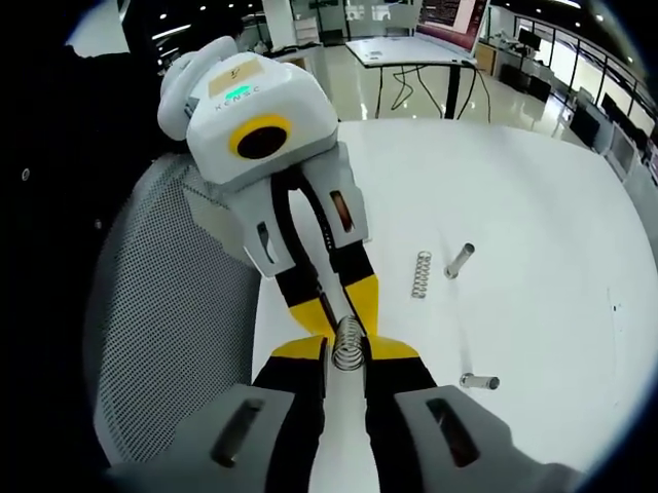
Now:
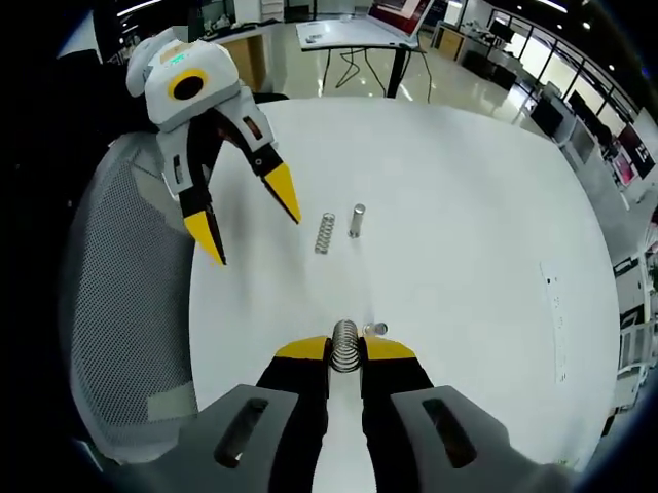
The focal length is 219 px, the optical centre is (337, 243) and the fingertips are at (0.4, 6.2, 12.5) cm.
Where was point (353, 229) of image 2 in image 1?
[451, 269]
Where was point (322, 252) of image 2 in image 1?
[419, 296]
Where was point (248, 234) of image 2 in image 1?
[329, 273]
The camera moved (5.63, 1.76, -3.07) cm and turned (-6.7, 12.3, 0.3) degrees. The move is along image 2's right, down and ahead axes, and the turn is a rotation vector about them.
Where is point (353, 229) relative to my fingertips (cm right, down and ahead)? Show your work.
Same point in image 1: (451, 269)
Lens distortion: too large to triangulate
Depth by eye ≈ 26.5 cm
Right of the camera = (x - centre x) · depth / focal length = (353 - 337) · 26.5 / 219 = 1.9 cm
Down from the camera = (y - centre y) · depth / focal length = (229 - 243) · 26.5 / 219 = -1.7 cm
From the fingertips = (right, down, depth) - fingertips = (1.9, -1.7, 26.5) - (0.4, 6.2, 12.5) = (1.5, -7.9, 14.0) cm
Between the fingers? no
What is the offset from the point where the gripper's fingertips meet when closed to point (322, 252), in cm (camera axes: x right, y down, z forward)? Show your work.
Same point in image 1: (419, 296)
Lens distortion: too large to triangulate
Depth by eye ≈ 27.0 cm
Right of the camera = (x - centre x) · depth / focal length = (322 - 337) · 27.0 / 219 = -1.8 cm
Down from the camera = (y - centre y) · depth / focal length = (252 - 243) · 27.0 / 219 = 1.1 cm
From the fingertips = (right, down, depth) - fingertips = (-1.8, 1.1, 27.0) - (0.4, 6.2, 12.5) = (-2.2, -5.1, 14.5) cm
Between the fingers? no
